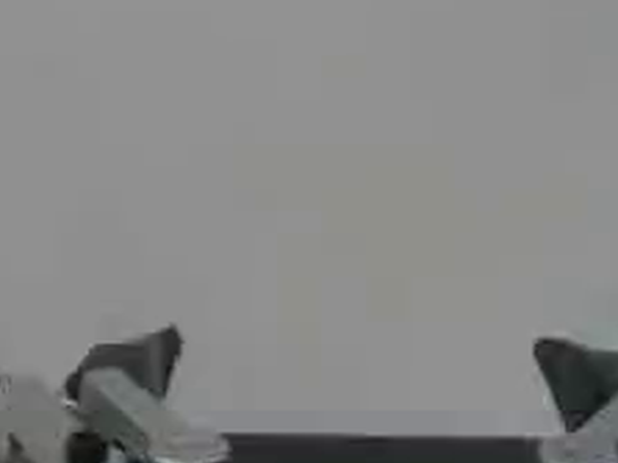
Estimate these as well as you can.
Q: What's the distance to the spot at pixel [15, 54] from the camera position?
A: It's 27.1 inches away.
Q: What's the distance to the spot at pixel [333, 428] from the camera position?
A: It's 29.3 inches away.
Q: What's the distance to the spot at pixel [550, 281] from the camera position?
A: It's 27.2 inches away.
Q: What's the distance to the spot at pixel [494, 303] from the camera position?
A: It's 27.6 inches away.
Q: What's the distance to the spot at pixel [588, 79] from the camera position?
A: It's 25.5 inches away.
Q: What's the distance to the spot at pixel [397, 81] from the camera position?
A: It's 26.1 inches away.
